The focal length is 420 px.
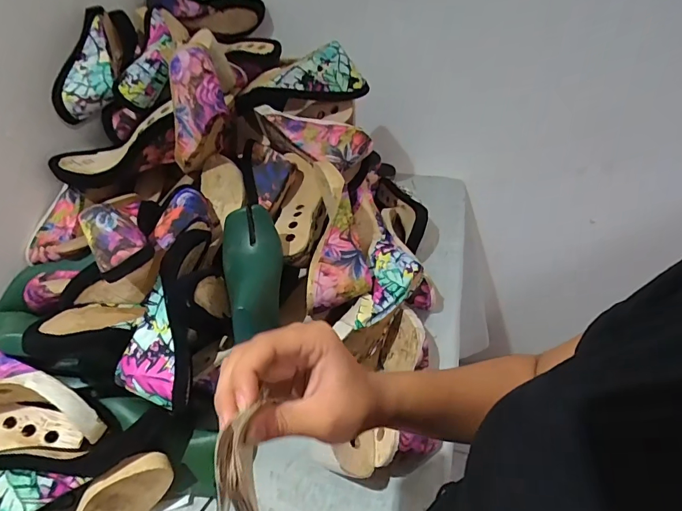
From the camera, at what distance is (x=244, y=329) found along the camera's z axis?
0.483 metres

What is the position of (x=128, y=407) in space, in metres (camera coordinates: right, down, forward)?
(-0.273, 0.195, 0.538)

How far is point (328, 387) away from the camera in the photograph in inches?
9.63

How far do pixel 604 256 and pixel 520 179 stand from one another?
359 millimetres

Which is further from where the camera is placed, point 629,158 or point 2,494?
point 629,158

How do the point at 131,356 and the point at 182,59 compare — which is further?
the point at 182,59

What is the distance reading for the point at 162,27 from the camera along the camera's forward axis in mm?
691

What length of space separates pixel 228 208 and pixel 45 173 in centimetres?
31.1

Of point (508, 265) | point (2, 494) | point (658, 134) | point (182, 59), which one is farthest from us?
point (508, 265)

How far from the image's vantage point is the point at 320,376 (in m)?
0.247

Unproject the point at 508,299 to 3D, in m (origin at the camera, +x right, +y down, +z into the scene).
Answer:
(0.449, 0.117, 1.126)

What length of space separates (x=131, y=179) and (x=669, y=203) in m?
1.155

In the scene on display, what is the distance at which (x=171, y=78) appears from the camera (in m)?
0.583

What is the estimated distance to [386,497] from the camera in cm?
51.0

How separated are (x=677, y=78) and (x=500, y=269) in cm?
51.9

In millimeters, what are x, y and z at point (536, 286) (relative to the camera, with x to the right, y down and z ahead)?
(516, 82, 1107)

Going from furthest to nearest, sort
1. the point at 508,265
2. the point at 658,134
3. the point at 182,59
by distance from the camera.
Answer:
the point at 508,265 → the point at 658,134 → the point at 182,59

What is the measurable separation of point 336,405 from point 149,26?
724 mm

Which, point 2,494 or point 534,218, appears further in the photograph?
point 534,218

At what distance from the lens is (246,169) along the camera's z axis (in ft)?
2.219

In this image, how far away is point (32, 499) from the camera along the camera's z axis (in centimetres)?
44.7

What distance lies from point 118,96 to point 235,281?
36.0 cm

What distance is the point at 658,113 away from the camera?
837 millimetres
